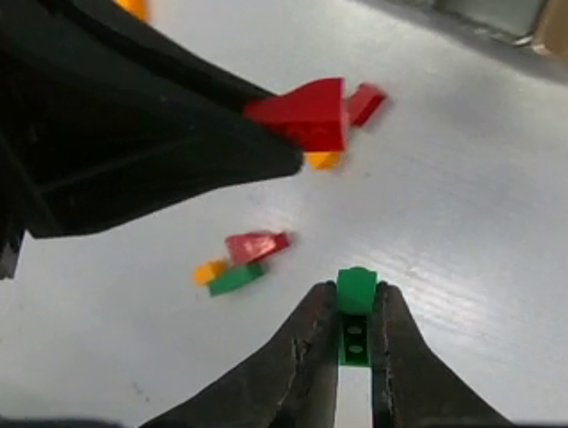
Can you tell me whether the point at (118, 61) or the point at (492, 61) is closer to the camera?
the point at (118, 61)
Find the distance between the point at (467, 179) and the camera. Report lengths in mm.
367 millimetres
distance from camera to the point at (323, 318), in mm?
123 millimetres
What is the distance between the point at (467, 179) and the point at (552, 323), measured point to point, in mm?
88 millimetres
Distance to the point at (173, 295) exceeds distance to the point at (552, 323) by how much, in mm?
123 millimetres
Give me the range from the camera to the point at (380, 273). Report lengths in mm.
395 millimetres
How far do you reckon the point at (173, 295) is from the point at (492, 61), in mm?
251 millimetres
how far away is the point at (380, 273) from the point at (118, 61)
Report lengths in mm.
231 millimetres
